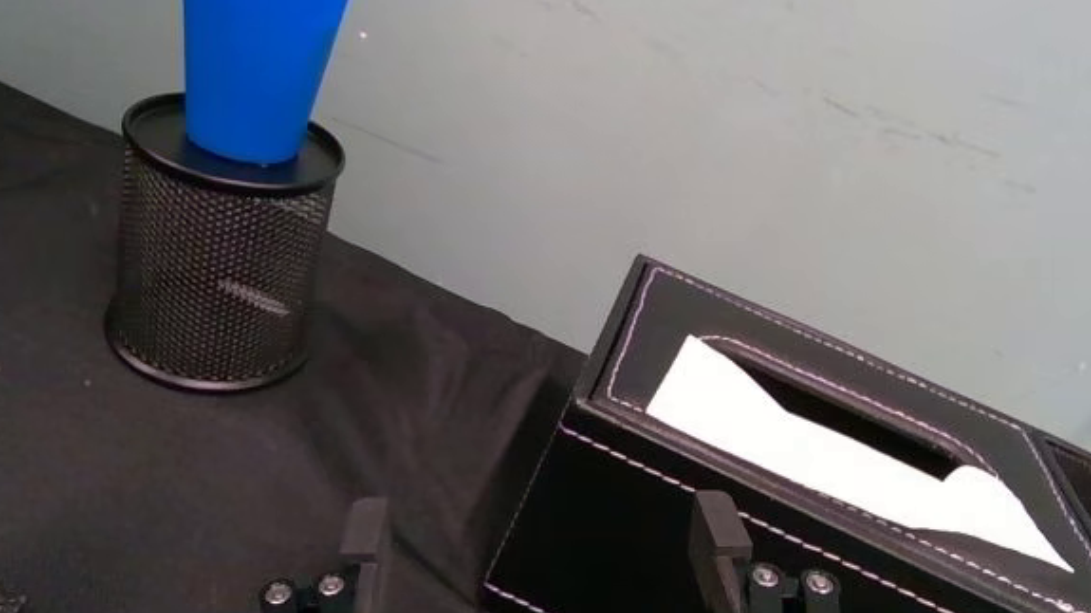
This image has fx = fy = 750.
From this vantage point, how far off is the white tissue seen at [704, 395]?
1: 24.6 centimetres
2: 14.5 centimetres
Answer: 1
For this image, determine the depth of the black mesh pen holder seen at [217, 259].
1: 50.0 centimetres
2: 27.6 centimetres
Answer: 2
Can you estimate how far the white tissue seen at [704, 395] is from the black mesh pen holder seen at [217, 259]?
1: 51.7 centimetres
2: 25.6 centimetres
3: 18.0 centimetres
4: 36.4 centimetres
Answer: 3
